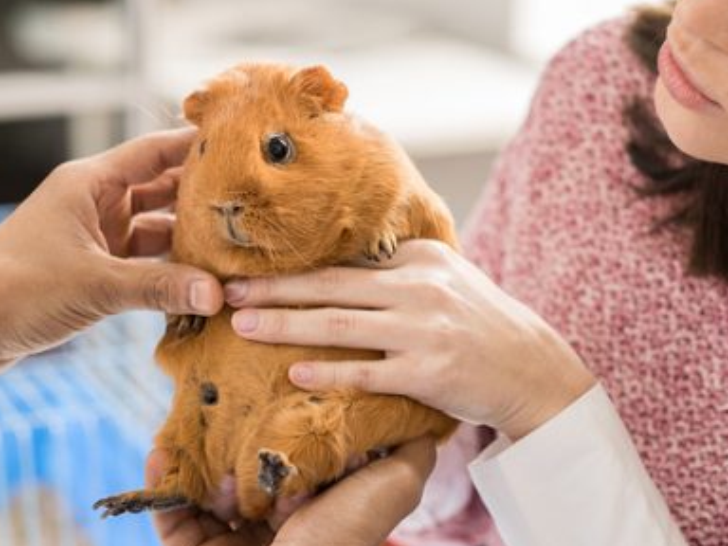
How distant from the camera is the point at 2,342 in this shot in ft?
2.89

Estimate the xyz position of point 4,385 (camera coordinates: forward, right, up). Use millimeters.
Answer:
(1716, -446, -140)

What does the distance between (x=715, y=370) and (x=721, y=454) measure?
6cm

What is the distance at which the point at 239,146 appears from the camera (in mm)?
807

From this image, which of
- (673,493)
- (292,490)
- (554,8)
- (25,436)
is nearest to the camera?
(292,490)

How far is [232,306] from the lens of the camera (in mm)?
830

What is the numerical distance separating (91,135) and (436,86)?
58 cm

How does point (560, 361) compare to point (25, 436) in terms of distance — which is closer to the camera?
point (560, 361)

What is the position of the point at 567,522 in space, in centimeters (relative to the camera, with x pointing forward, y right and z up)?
(94, 14, -17)

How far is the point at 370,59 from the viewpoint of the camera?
7.63 feet

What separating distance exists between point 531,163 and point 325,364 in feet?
1.44

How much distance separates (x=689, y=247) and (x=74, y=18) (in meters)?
1.42

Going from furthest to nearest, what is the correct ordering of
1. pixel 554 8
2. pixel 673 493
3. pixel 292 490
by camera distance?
pixel 554 8, pixel 673 493, pixel 292 490

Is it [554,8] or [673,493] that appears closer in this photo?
[673,493]

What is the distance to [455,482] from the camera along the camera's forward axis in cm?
116

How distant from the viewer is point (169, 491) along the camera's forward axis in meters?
0.84

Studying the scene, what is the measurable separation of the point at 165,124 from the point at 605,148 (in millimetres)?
370

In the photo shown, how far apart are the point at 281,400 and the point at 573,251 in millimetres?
403

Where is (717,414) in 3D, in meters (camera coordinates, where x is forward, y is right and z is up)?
(1.05, 0.27, -0.11)

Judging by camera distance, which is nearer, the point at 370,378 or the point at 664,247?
the point at 370,378

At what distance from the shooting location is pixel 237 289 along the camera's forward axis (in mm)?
823

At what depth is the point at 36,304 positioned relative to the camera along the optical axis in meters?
0.87

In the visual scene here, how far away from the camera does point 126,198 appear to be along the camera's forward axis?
3.00ft
